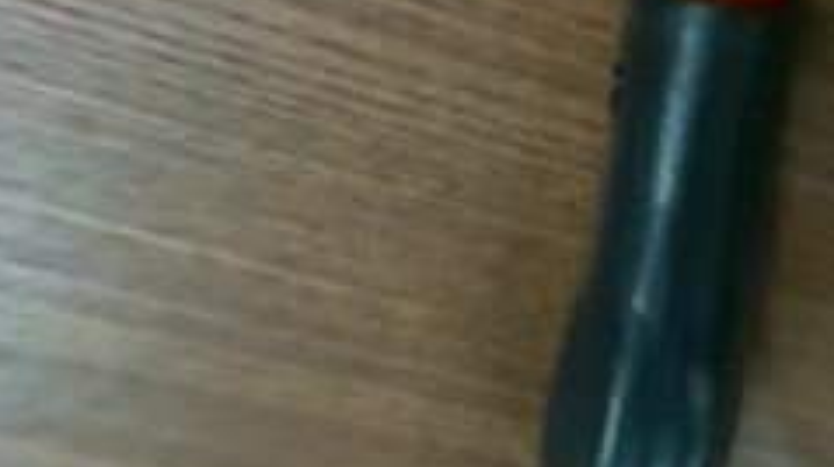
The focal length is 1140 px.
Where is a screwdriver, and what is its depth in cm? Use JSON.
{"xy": [640, 406], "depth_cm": 12.7}
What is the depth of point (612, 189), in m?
0.119
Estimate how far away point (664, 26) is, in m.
0.108
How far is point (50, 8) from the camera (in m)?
0.117
